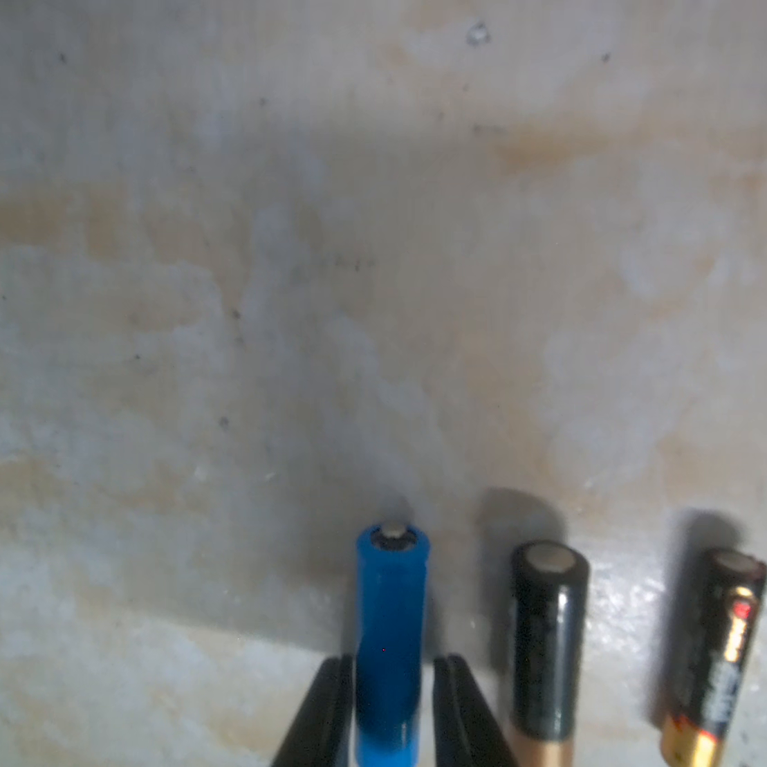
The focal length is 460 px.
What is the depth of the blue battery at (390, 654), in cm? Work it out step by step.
Actual size ≈ 1.3 cm
Edges: (355, 654), (422, 654)
Size in pixels = 422 - 355 = 67 px
Distance from the camera = focal length · actual size / size in pixels = 460 · 1.3 / 67 = 8.9 cm
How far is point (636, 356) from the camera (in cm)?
8.1
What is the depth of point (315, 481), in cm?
9.4
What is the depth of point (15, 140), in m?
0.085
